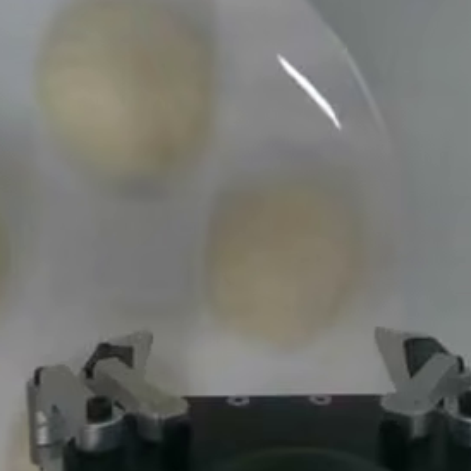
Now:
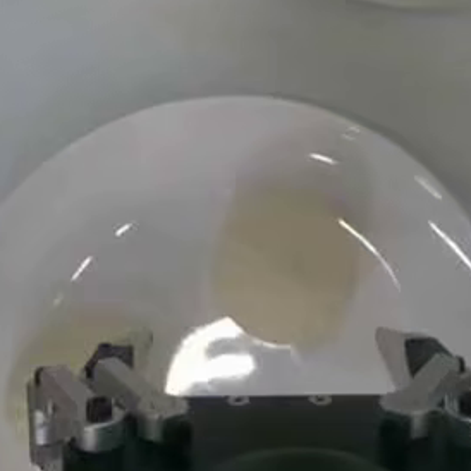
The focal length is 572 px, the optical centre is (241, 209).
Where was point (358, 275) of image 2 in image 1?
[213, 98]
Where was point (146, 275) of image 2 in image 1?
out of view
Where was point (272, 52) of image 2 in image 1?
out of view
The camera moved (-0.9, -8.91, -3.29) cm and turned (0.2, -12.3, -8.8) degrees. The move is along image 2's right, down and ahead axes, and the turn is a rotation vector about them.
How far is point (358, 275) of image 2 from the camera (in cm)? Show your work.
Match in image 1: (213, 98)
Lens distortion: small
Without the rotation = (213, 98) rotated by (-0.2, 12.3, 8.8) degrees = (354, 105)
Disparity in y = 105 − 275 = -170 px
Pixels from centre = 105 − 209 = -104 px
Depth = (focal length × move down − pixels from centre × move ahead) ÷ disparity = (572 × (-8.91) − (-104) × (-3.29)) ÷ (-170) = (-5096.52 − 342.16) ÷ (-170) = -5438.68 ÷ (-170) = 32.0 cm
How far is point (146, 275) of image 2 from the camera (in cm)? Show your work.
Match in image 1: out of view, so can't triangulate
Depth ≈ 30.5 cm
